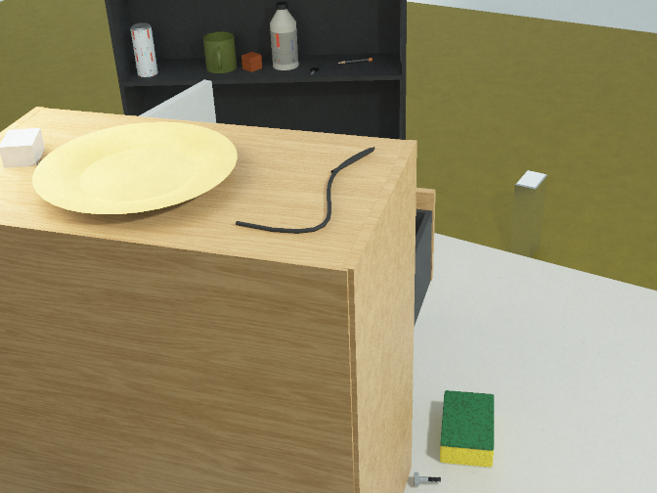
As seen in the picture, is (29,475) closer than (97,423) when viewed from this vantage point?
No

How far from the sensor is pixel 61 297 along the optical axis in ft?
2.984

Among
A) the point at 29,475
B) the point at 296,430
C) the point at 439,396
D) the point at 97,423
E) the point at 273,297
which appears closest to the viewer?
the point at 273,297

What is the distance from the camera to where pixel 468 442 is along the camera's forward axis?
125.9cm

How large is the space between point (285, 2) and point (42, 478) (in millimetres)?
1523

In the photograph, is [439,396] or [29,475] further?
[439,396]

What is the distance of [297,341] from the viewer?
33.33 inches

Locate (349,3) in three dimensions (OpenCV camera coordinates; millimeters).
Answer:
(55, -640, 2349)

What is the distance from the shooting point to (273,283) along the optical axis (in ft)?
2.683

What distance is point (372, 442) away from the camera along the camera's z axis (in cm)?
97.3

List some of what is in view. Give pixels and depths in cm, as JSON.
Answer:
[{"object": "plate", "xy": [134, 167], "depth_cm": 96.7}, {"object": "sponge", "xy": [467, 428], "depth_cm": 128.2}, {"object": "block", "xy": [21, 148], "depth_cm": 97.7}]

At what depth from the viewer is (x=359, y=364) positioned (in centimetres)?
85.7

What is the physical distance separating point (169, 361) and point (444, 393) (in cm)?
56.2

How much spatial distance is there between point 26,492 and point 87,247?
0.421 meters

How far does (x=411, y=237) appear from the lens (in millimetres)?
1045

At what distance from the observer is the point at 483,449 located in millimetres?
1252

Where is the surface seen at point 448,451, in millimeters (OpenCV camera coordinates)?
(169, 290, 1265)

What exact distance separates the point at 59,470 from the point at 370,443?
390 millimetres
